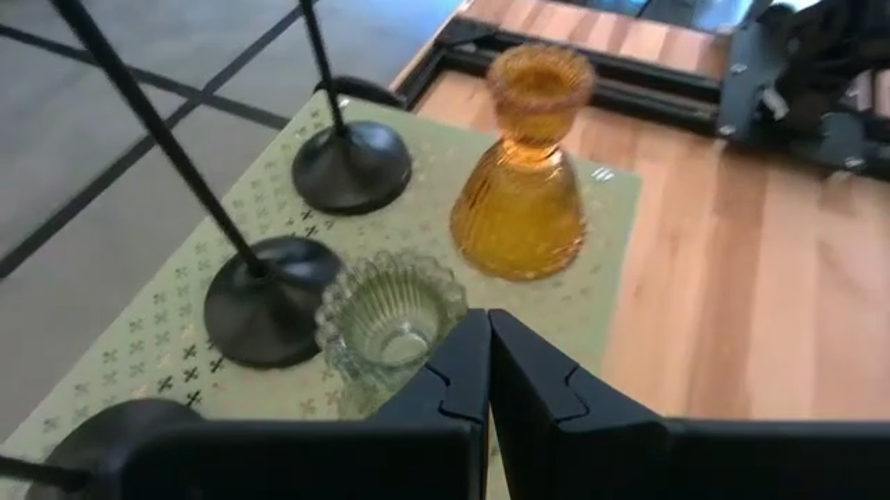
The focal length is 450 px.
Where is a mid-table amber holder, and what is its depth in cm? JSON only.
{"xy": [518, 213], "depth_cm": 20.9}
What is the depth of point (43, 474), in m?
0.137
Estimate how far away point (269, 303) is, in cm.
19.5
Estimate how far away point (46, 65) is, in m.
2.111
